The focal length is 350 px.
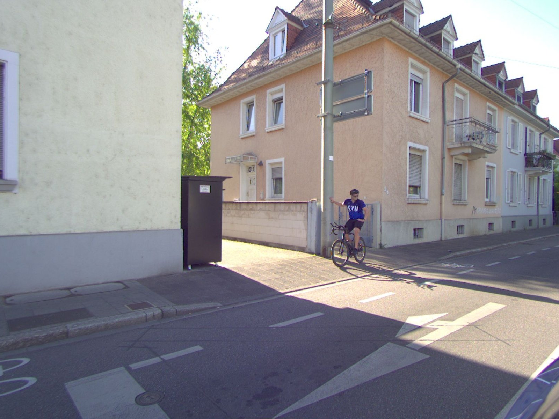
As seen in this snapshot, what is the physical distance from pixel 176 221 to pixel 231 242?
5.15 m

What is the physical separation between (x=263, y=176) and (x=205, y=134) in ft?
47.5

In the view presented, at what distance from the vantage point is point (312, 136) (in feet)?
48.1

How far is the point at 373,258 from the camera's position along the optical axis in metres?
9.90

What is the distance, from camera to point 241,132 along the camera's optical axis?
1839cm

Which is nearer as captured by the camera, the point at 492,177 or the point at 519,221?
the point at 492,177

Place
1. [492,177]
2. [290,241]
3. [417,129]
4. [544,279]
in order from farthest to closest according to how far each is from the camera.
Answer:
1. [492,177]
2. [417,129]
3. [290,241]
4. [544,279]

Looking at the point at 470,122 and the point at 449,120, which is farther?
the point at 470,122

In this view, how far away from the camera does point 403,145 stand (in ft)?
42.8

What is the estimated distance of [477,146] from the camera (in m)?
16.0

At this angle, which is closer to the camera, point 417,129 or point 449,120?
point 417,129

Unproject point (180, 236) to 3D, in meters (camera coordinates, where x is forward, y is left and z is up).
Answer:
(7.09, 2.05, -0.54)

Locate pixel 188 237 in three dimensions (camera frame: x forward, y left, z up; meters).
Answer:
(7.35, 1.96, -0.57)

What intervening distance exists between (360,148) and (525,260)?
19.9 ft

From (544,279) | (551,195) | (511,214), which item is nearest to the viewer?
(544,279)

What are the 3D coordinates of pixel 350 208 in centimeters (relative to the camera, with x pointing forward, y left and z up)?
(932, -187, 2)

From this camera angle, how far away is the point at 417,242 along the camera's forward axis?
1357 cm

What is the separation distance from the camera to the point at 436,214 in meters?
15.0

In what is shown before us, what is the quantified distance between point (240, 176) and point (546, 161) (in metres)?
20.5

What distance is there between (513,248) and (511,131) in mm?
11256

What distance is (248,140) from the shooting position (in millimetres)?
18030

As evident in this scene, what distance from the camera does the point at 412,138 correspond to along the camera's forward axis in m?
13.5

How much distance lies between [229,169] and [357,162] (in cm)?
850
